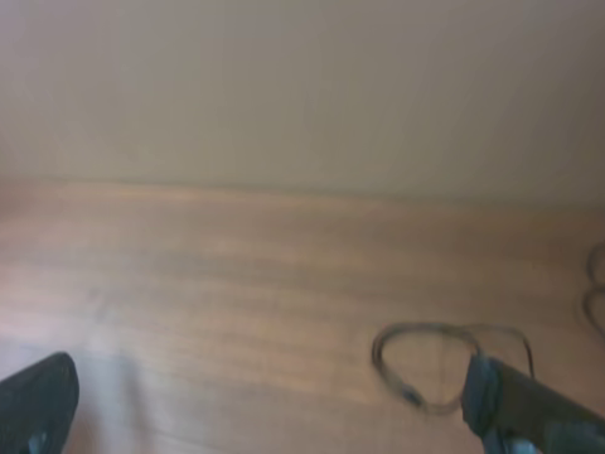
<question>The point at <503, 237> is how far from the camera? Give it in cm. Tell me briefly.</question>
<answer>The point at <503, 237> sits about 62.4 cm away.</answer>
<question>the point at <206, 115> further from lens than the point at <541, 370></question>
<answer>yes</answer>
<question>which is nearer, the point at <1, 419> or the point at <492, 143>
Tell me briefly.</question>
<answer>That would be the point at <1, 419>.</answer>
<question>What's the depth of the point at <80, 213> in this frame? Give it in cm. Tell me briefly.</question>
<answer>74.9 cm or so.</answer>
